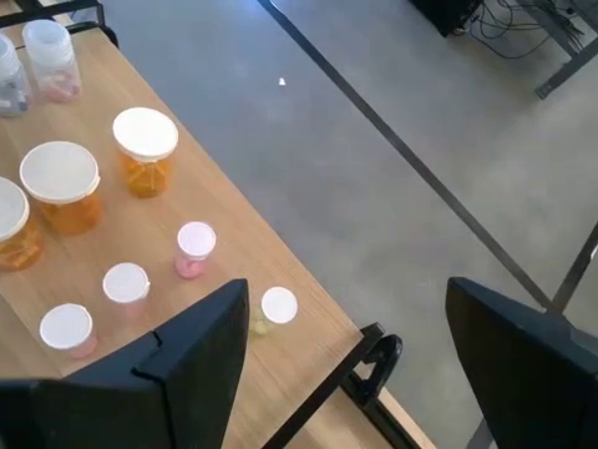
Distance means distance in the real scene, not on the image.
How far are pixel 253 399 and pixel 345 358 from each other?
0.085 m

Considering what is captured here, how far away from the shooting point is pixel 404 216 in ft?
5.700

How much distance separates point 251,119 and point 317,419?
139.8 cm

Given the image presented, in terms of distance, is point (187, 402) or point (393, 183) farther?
point (393, 183)

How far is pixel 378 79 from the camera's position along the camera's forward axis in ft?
6.708

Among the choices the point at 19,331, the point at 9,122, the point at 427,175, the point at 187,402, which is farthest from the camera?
the point at 427,175

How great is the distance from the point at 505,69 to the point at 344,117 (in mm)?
1371

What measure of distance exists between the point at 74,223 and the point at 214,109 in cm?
141.2

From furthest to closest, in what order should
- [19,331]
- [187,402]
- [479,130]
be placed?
1. [479,130]
2. [19,331]
3. [187,402]

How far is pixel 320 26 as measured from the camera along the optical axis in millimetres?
2057

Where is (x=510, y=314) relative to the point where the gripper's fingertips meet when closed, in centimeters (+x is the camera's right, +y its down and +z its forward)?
(2.7, -0.1, -3.0)

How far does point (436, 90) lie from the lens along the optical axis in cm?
217.5

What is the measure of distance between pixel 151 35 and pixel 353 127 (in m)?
0.931

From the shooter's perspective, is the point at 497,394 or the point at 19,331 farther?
the point at 19,331

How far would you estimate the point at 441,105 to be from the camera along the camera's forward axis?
213.6 centimetres

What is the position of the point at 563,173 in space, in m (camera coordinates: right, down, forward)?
(1.535, -0.293, 2.261)

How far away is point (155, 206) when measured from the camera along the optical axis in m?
0.353

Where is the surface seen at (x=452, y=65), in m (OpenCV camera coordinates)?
(0.904, -0.932, 2.326)

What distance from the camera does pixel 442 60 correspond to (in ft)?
7.575

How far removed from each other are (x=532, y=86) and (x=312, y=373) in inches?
111.93

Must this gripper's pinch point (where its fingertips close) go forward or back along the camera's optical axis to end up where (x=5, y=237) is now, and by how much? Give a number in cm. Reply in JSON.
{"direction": "forward", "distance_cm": 14.2}

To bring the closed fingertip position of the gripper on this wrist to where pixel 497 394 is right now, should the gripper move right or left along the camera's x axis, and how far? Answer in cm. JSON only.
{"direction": "right", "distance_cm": 2.5}

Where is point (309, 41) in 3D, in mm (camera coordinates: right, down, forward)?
(55, -898, 1985)

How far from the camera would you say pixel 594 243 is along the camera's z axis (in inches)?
82.44

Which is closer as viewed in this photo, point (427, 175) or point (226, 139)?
point (226, 139)

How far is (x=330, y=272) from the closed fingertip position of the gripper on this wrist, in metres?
1.415

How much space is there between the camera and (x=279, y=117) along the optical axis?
172.5cm
